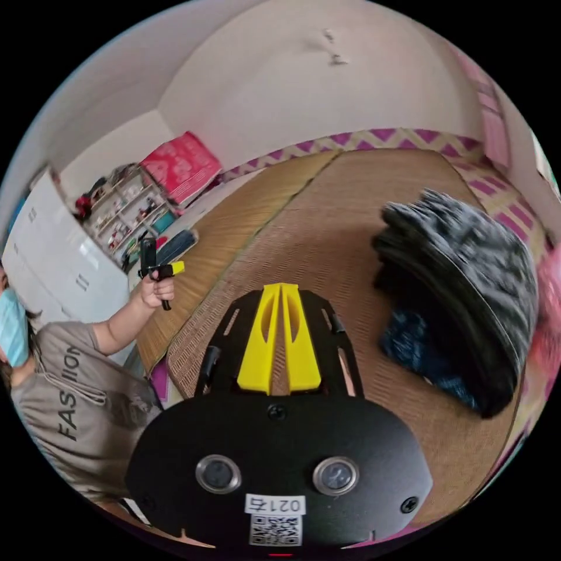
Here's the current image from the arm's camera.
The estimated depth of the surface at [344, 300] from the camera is 526 mm.
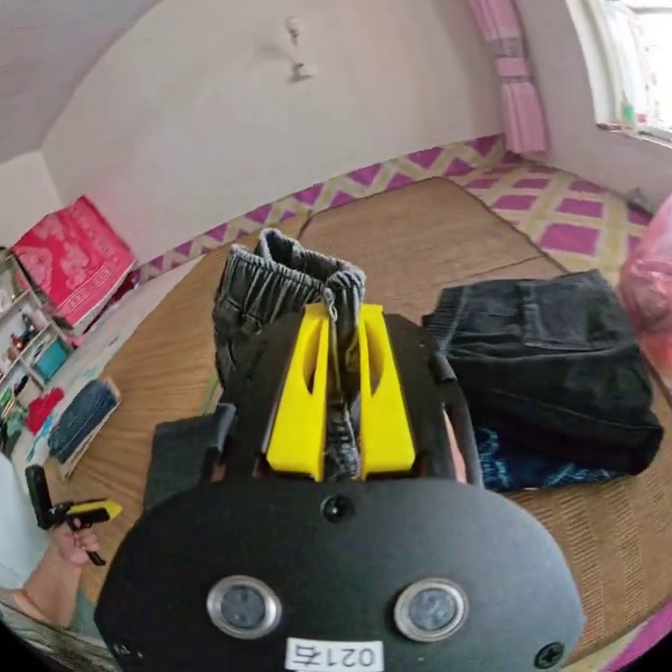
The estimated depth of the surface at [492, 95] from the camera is 1434 mm.
